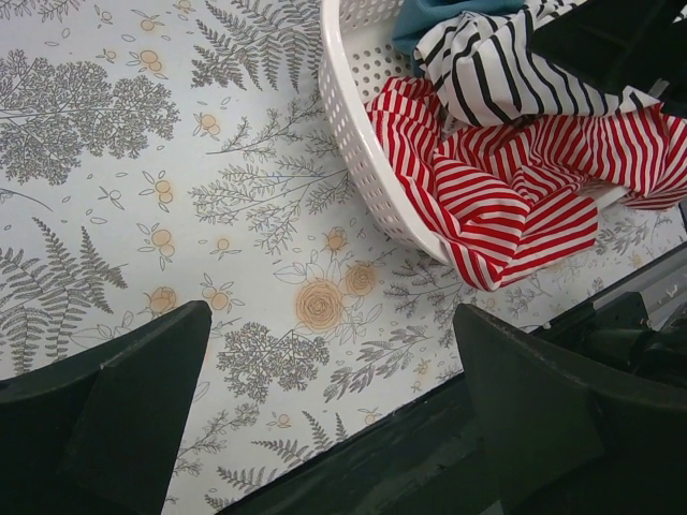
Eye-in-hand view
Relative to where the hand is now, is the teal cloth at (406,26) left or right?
right
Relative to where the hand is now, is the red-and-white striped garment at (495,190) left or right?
right
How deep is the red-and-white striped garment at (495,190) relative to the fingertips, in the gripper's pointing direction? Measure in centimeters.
14.2
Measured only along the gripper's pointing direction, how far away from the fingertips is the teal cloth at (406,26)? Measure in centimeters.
28.6
